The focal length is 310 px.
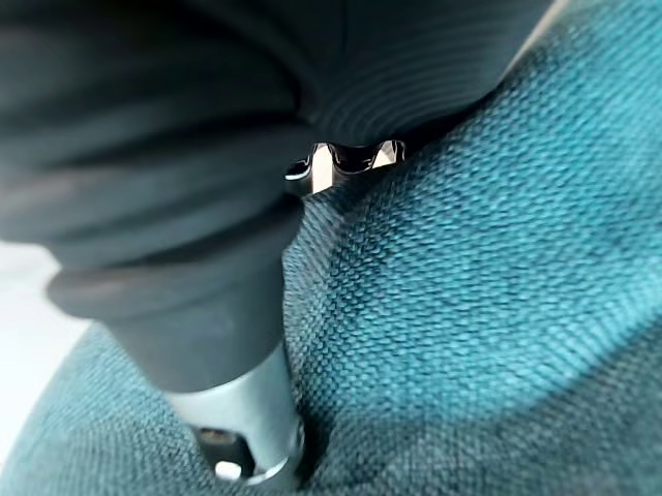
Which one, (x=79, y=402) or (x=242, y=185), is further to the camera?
(x=79, y=402)

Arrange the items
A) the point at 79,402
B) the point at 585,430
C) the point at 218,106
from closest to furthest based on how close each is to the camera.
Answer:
the point at 218,106 → the point at 585,430 → the point at 79,402

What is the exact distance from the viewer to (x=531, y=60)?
0.078 metres

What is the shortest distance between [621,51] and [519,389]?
85 mm

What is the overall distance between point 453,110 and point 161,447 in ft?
0.380

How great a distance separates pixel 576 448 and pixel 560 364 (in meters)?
0.017

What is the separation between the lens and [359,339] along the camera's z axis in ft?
0.267

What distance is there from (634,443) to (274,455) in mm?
72

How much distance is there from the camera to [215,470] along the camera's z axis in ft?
0.239

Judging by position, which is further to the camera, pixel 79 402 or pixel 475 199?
pixel 79 402

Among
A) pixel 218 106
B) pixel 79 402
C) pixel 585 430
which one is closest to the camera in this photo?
pixel 218 106

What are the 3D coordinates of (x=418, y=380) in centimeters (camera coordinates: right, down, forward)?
(2.3, 2.9, 7.6)

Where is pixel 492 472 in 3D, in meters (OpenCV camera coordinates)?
(0.035, 0.045, 0.065)

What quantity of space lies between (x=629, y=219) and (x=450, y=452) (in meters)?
0.066

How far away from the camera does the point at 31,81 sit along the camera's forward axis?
31 mm

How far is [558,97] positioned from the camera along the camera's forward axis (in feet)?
0.248

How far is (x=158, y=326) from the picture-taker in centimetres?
6.2

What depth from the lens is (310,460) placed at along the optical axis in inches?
3.08

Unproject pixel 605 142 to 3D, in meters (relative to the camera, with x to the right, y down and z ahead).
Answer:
(0.067, -0.028, 0.074)

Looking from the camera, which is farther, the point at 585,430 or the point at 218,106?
the point at 585,430

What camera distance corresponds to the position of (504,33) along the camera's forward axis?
54 mm

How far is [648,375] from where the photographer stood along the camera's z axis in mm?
62

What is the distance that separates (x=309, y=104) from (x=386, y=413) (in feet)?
0.229
